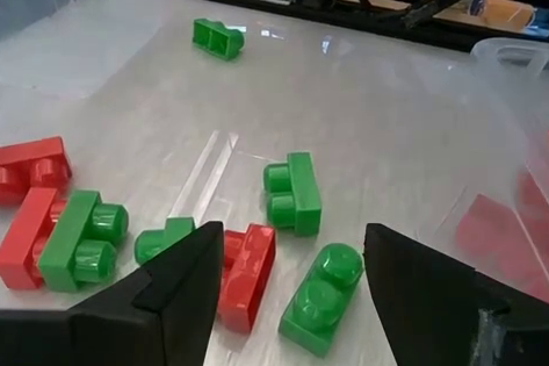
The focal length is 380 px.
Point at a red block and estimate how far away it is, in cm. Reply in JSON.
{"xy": [248, 274], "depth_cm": 23.4}
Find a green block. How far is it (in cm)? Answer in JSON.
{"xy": [320, 294], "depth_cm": 22.0}
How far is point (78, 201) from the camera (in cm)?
26.3
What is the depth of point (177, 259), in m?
0.079
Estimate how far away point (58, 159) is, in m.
0.297
